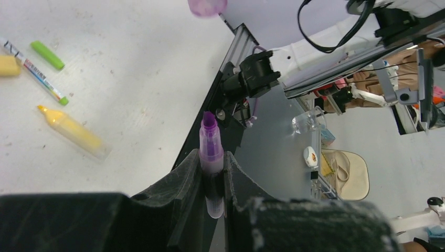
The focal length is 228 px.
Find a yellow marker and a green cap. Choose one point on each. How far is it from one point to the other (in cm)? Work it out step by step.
Yellow marker: at (73, 132), depth ≈ 30.0 cm
Green cap: at (47, 55), depth ≈ 30.5 cm
Gap in the image plane ≈ 11.2 cm
Depth gap = 30.5 − 30.0 = 0.5 cm
Total distance = √(gap in the image plane² + depth gap²) = √(11.2² + 0.5²) = 11.2 cm
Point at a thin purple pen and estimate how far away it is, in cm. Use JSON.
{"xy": [211, 152], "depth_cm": 9.9}
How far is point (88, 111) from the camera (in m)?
0.331
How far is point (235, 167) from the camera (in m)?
0.109
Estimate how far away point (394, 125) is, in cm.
242.2
